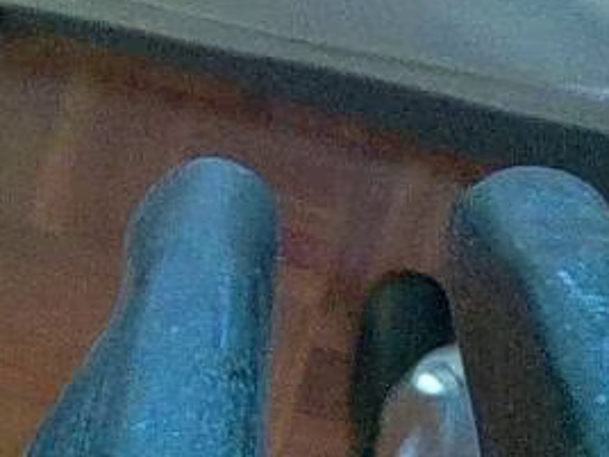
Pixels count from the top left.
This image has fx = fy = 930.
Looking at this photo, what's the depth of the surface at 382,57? Around 38.1 cm.
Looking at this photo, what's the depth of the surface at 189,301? Around 7.2 cm.
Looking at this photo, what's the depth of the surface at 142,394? Around 6.3 cm.
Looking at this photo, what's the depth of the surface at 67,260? Around 67.1 cm.
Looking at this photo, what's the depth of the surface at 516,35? Around 32.5 cm.
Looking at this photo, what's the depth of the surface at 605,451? Around 6.2 cm.
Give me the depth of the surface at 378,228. 68.0 cm, roughly.
